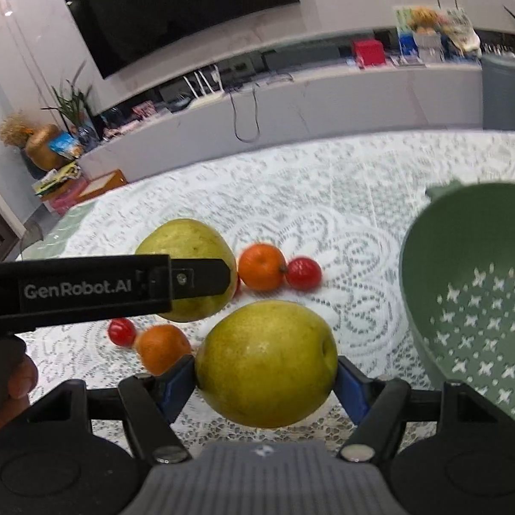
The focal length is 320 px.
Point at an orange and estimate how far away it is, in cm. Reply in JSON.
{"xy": [261, 263], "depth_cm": 27.8}
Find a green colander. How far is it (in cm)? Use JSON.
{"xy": [505, 269], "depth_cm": 22.0}
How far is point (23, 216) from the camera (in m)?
2.105
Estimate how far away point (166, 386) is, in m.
0.102
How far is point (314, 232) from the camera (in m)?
0.339
